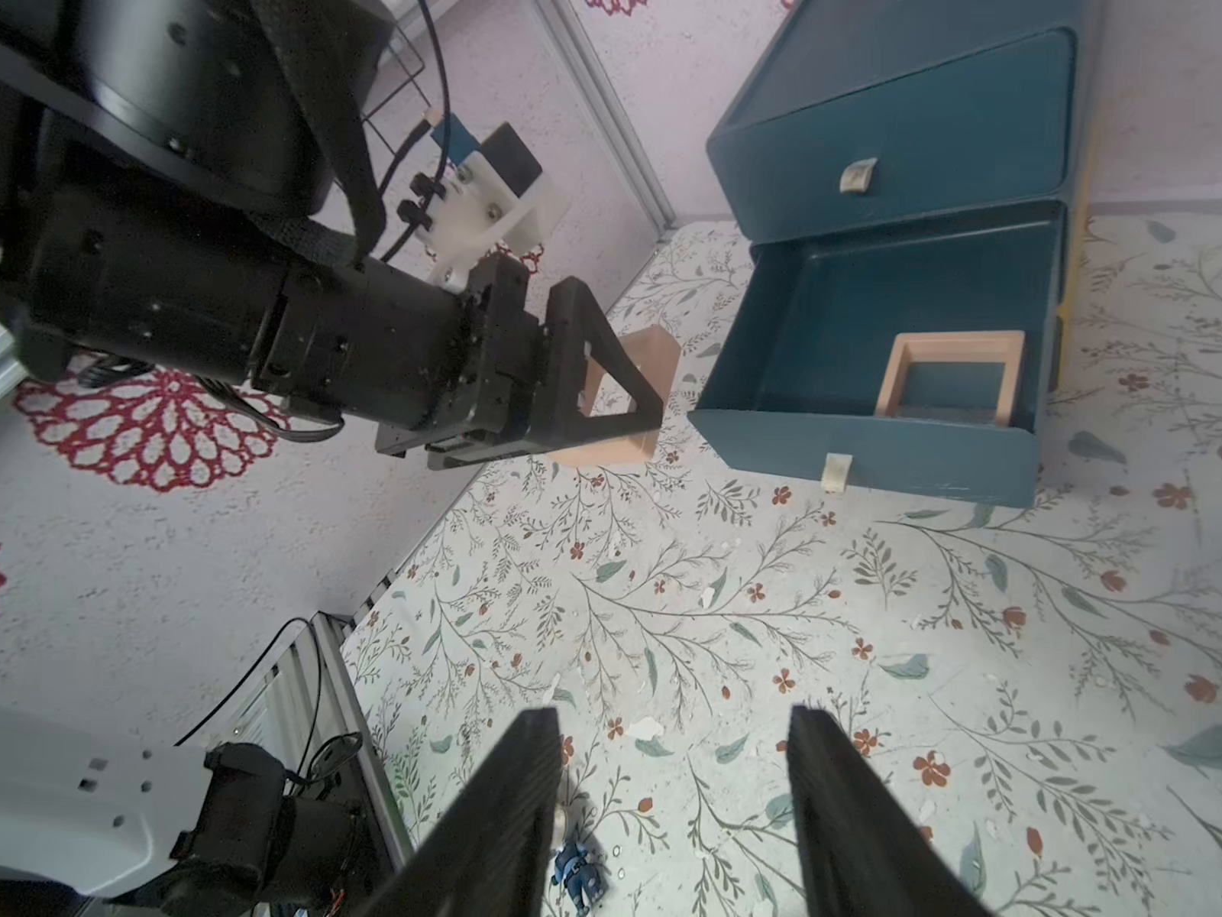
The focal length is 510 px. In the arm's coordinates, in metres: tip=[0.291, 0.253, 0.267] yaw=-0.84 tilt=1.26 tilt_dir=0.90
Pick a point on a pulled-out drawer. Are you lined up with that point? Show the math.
Pulled-out drawer: at (858, 450)
Where the gripper would land if lowered straight down: (906, 884)
Gap right in the image ≈ 0.042 m, ignoring height (the point only appears left of the landing spot because of the viewpoint)
Gap up in the image ≈ 0.165 m
Image right, in the arm's axes = (cos(yaw), sin(yaw)) = (cos(-0.84), sin(-0.84)) = (0.667, -0.745)
Image up, in the arm's axes = (-sin(yaw), cos(yaw)) = (0.745, 0.667)
Move = gap right × image right + gap up × image up = 0.042 × (0.667, -0.745) + 0.165 × (0.745, 0.667) = (0.151, 0.079) m
New position = tip + move = (0.291, 0.253) + (0.151, 0.079) = (0.442, 0.332) m
Distance to move = √(0.151² + 0.079²) = 0.170 m
Lined up (within 0.02 m)? 0.170 ≥ 0.02, so no
